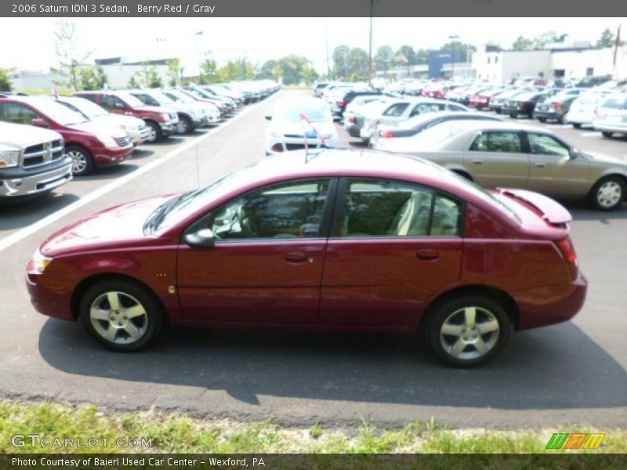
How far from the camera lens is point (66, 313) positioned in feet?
14.4

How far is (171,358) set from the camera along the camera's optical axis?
14.3 ft

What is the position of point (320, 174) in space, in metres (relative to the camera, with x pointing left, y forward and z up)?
(-0.06, 4.23, 0.46)

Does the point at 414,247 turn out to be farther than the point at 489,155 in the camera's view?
No

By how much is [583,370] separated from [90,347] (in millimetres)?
3850

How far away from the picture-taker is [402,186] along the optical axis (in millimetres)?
4223

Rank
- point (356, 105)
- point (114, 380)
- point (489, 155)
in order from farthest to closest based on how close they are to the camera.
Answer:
1. point (356, 105)
2. point (489, 155)
3. point (114, 380)

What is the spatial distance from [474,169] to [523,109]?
2156 cm

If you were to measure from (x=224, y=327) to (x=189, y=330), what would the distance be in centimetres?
63

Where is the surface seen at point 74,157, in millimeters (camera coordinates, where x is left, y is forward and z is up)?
(5325, 12516, 1717)

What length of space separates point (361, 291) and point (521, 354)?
4.92 ft

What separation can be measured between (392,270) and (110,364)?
7.33ft

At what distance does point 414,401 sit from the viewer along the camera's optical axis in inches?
151

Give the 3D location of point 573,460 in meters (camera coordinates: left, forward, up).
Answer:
(-1.47, 3.19, -1.28)

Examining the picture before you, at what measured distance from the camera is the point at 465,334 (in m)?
4.22

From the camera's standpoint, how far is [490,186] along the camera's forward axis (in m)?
9.64

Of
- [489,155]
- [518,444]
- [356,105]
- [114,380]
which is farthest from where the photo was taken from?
[356,105]

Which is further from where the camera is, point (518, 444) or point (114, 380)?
point (114, 380)

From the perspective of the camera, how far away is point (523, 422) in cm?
363

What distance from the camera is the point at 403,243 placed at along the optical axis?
408 cm

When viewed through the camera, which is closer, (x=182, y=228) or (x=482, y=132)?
(x=182, y=228)

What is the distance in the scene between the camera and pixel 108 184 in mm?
11727

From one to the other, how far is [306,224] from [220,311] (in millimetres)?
935
